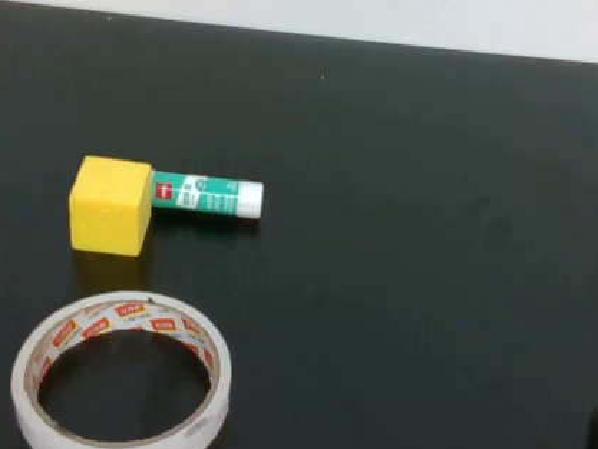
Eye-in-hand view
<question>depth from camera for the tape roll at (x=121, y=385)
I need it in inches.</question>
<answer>15.6 in.</answer>
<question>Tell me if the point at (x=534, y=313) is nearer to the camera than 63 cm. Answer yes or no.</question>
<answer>Yes.</answer>
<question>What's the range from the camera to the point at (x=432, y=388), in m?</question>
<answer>0.417 m.</answer>
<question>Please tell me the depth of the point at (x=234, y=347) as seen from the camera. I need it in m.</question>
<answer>0.421 m.</answer>
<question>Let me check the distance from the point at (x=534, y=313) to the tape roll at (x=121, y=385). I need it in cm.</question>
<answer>21.9 cm.</answer>
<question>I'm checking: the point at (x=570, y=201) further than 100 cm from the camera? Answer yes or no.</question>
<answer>No.</answer>
